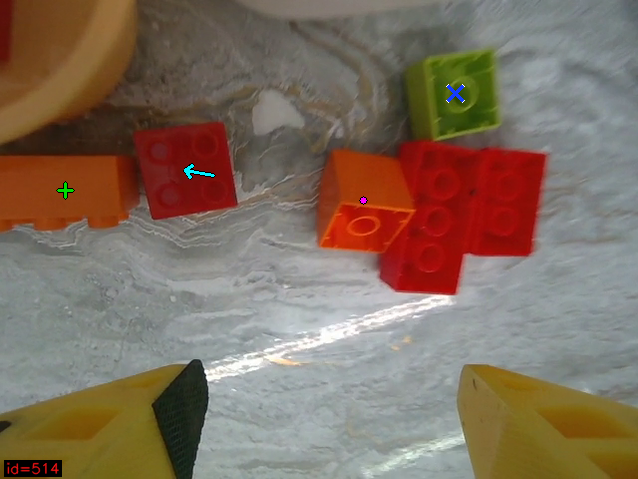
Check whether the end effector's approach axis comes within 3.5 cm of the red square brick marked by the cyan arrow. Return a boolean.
False

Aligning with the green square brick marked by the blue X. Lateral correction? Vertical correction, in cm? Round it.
Shift 5 cm to the right and 6 cm up.

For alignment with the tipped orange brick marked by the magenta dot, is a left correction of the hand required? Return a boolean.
False

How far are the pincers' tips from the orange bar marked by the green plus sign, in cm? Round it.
approx 10 cm

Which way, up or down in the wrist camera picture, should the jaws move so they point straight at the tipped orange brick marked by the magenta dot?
That's a move up.

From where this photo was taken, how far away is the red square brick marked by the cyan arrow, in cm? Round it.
Close to 14 cm.

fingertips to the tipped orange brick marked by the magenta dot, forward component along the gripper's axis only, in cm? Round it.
It's 7 cm.

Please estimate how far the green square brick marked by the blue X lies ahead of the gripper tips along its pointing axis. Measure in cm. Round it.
Approximately 11 cm.

